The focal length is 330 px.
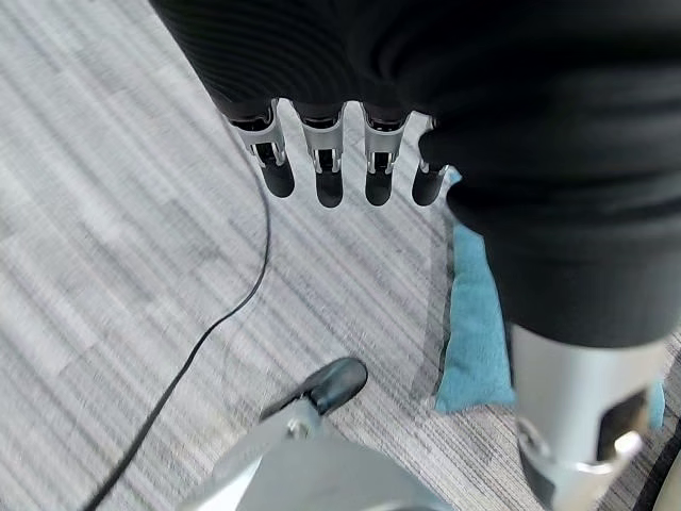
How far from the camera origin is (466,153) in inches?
2.39

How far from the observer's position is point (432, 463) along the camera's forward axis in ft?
1.801

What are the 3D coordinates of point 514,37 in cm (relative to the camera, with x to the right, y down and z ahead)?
(2.3, -3.3, 4.7)

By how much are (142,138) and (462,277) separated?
649mm

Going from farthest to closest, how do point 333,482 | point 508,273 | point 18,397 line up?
point 18,397
point 333,482
point 508,273

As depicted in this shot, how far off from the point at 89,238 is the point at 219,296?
258mm

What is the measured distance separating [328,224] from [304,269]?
9.6 cm

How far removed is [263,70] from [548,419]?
0.342ft

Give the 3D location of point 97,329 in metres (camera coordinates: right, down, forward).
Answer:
(-0.427, 0.094, 0.570)

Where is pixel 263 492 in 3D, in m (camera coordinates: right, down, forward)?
(-0.043, 0.112, 0.172)

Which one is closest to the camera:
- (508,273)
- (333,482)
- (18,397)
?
(508,273)

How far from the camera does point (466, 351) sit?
1.806ft

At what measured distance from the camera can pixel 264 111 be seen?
0.118 m

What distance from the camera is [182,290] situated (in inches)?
22.96

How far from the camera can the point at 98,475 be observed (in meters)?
0.524

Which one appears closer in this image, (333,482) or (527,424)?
(527,424)

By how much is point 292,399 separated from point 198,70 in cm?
54.0

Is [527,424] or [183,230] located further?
[183,230]

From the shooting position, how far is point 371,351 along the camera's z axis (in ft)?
1.899

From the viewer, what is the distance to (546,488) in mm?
82

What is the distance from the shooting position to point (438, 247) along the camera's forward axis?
62.1cm

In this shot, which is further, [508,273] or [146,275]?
[146,275]

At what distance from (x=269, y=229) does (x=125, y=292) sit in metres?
0.271
